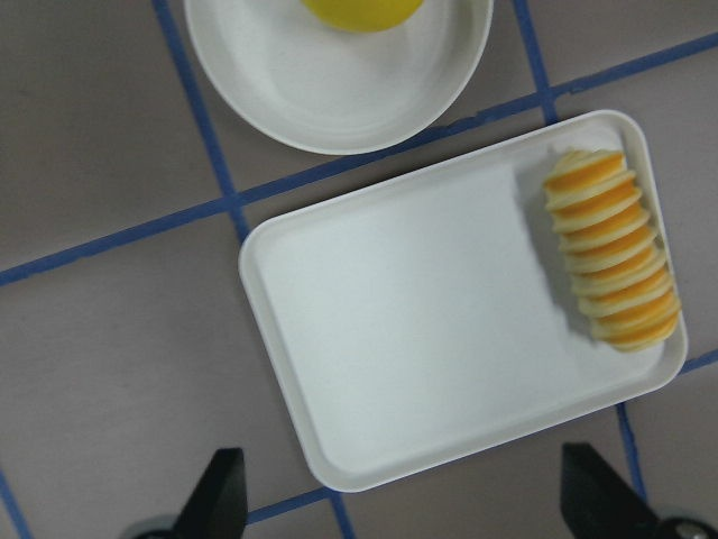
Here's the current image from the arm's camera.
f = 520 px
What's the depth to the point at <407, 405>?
407mm.

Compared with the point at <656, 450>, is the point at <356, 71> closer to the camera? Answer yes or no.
Yes.

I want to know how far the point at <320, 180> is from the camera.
377mm.

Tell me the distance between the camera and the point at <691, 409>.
426mm.

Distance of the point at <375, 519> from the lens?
423mm.

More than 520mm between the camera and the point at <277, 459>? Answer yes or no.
No.

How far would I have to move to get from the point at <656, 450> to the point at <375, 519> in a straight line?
240mm.

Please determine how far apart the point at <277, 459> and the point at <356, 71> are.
299mm.

